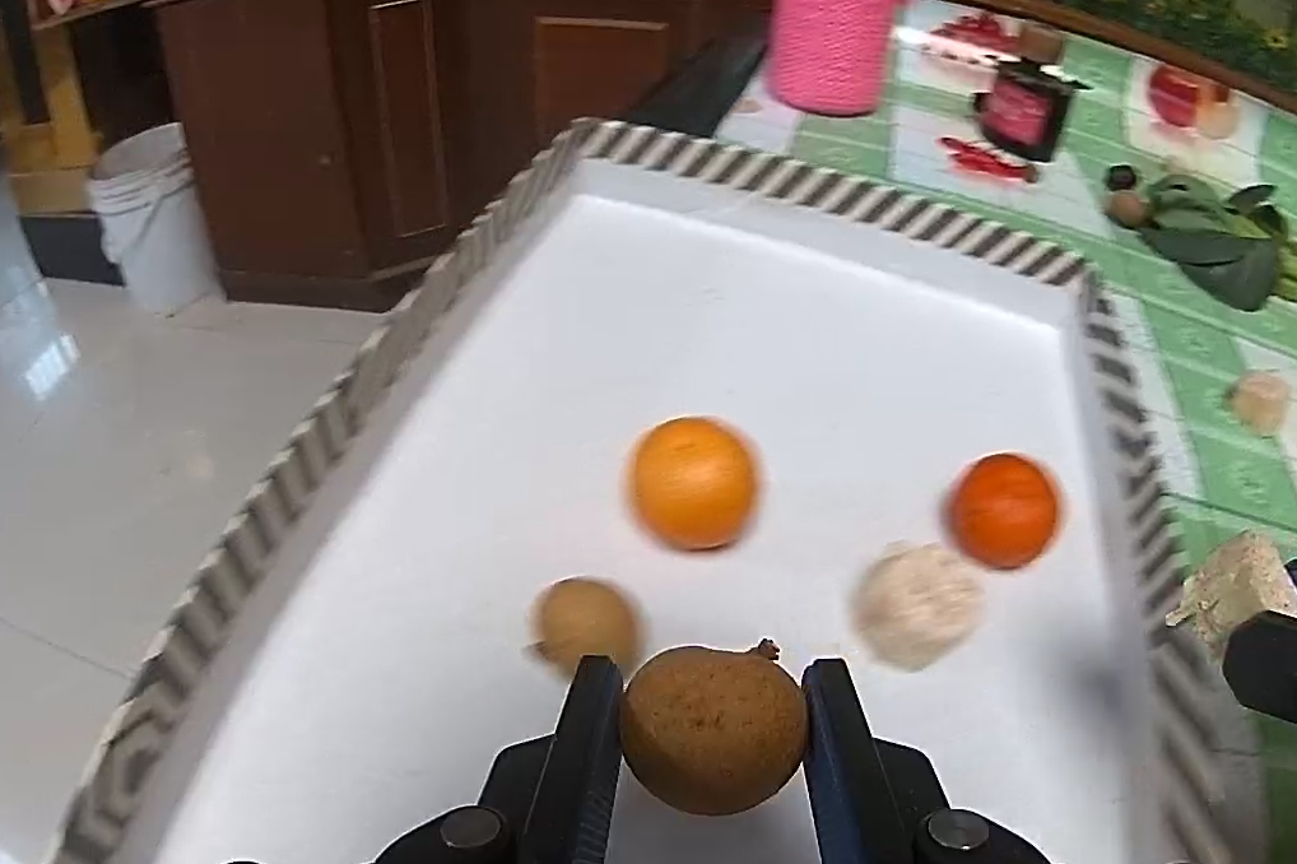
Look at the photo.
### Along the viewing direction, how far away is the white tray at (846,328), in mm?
282

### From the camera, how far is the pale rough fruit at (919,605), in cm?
18.3

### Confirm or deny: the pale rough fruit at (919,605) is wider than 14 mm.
Yes

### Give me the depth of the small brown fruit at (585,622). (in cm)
16.3

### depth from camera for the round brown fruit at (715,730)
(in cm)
10.2

